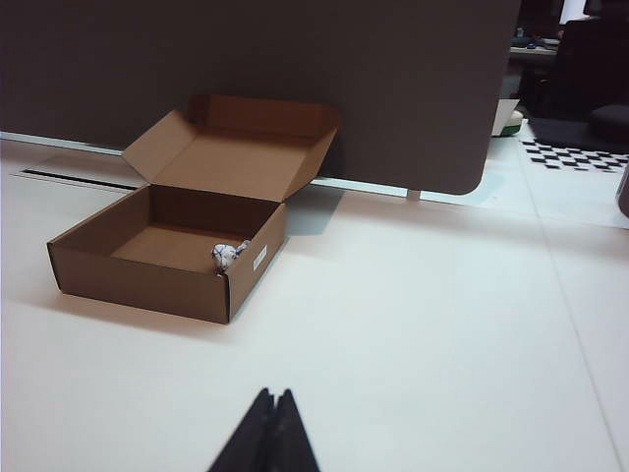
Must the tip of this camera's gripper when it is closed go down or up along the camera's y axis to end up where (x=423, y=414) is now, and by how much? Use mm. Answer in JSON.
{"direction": "down", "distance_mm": 113}

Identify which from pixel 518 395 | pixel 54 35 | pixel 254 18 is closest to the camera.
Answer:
pixel 518 395

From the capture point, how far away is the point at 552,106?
2.830 m

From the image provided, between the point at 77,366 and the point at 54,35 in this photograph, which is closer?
the point at 77,366

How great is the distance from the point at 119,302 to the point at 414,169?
0.486m

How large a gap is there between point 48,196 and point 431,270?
60.4cm

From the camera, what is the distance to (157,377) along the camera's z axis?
0.398 meters

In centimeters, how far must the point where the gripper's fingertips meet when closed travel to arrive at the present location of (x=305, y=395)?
30.8

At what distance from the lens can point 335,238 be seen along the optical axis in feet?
2.091

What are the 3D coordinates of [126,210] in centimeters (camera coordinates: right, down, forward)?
(-25.6, -3.1, 59.1)

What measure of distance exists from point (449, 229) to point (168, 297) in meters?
0.420

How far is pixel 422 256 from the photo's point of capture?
1.989 ft

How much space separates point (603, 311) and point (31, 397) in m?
0.585

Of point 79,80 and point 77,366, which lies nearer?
point 77,366

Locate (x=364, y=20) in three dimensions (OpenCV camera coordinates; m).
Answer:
(0.063, -0.310, 0.649)

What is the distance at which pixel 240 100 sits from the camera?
0.742 m

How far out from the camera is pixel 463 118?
678 mm

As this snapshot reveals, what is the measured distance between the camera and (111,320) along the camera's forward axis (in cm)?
46.2

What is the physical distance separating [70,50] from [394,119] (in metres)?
0.596

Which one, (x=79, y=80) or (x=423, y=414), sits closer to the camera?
(x=423, y=414)

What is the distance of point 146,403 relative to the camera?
0.372 meters

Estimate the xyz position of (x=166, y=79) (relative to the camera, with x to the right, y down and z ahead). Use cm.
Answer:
(-26.8, -27.1, 78.4)

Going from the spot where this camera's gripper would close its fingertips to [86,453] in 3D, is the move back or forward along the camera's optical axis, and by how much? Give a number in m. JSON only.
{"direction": "forward", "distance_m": 0.234}

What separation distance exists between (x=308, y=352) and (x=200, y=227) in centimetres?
28.9

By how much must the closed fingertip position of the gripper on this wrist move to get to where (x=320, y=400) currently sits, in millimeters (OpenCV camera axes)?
(10, 105, 287)

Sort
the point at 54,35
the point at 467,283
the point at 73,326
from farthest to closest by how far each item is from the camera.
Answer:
the point at 54,35 → the point at 467,283 → the point at 73,326

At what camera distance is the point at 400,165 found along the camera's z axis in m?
0.743
